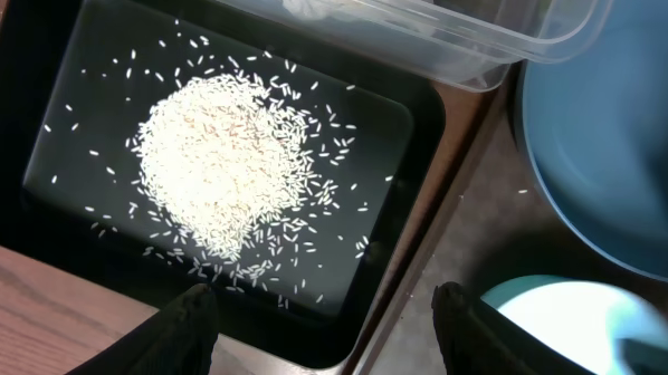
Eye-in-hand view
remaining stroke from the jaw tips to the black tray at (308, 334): 10.9 centimetres.
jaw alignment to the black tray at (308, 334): Left 0.9 centimetres, then down 14.1 centimetres.
